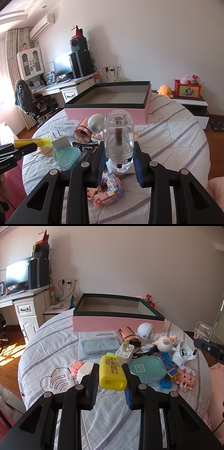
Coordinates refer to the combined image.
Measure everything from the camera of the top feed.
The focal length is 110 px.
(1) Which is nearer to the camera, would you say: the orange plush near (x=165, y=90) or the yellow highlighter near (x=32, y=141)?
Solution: The yellow highlighter
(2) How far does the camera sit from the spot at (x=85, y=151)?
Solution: Roughly 22.4 cm
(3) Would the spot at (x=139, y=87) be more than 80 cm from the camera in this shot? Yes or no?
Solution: No
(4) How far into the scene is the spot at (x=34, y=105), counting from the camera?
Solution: Roughly 142.8 cm
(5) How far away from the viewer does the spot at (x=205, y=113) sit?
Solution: Roughly 87.2 cm
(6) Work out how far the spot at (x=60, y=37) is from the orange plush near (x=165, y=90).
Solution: Roughly 202.8 cm
